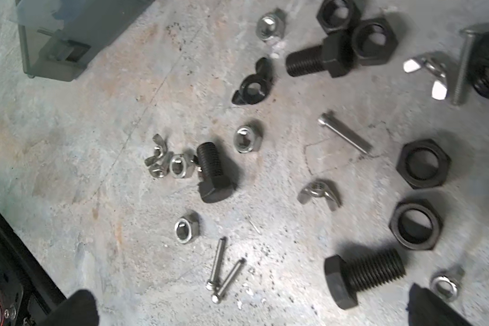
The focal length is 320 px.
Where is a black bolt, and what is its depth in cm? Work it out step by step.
Position in the image: (215, 186)
Endpoints: (201, 144), (219, 200)
Size in the image = √((219 − 201)² + (200 − 144)²) = 59 px
True size ≈ 4.3 cm
Depth = focal length × true size / size in the image = 320 × 4.3 / 59 = 23.3 cm
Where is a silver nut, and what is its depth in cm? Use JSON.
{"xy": [247, 137], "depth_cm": 23.5}
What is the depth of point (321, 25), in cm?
20.0
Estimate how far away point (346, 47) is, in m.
0.190
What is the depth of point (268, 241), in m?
0.219
